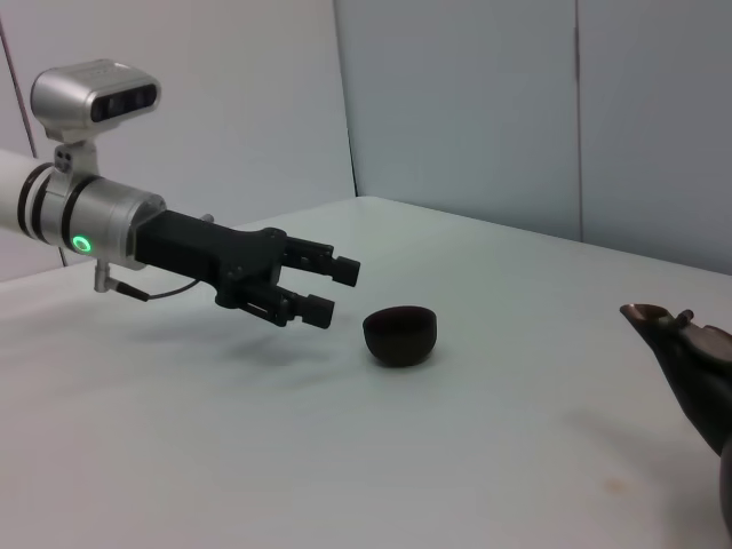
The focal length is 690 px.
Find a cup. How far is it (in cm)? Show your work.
Position in the image: (400, 334)
Edges: (365, 336), (436, 336)
Size in pixels = 436 - 365 = 71 px
Real size ~ 4.8 cm
Depth = focal length * real size / size in pixels = 690 * 4.8 / 71 = 46.6 cm
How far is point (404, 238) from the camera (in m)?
0.77
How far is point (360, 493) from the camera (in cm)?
34.2
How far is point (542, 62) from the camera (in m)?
0.67
